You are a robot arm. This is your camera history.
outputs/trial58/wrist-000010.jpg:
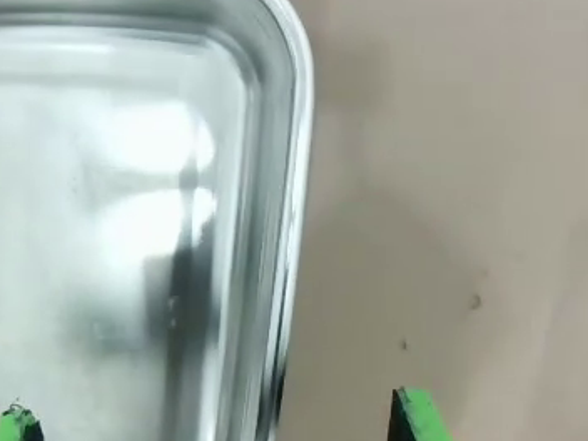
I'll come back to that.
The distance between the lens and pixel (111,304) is 16.7 cm.
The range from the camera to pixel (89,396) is 16.9 cm.
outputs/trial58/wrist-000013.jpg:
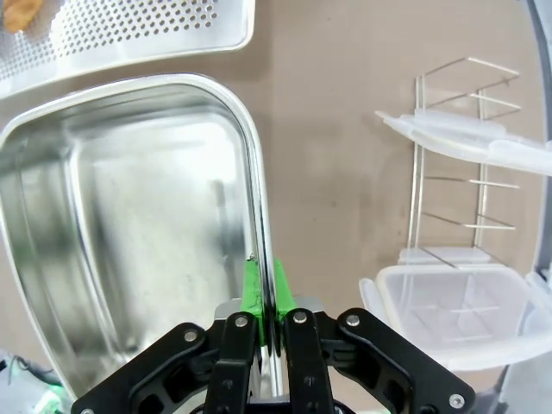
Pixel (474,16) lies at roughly 28.6 cm from the camera.
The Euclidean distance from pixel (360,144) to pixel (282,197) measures 10.0 cm.
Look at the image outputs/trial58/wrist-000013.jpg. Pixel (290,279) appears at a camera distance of 33.6 cm.
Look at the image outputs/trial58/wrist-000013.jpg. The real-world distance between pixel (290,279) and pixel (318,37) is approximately 27.1 cm.
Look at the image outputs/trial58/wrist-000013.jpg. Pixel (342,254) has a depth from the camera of 32.9 cm.
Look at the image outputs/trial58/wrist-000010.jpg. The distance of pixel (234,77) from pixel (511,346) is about 11.5 cm.
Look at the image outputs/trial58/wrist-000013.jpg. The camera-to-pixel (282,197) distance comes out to 33.0 cm.
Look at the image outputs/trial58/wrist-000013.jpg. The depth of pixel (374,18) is 30.1 cm.
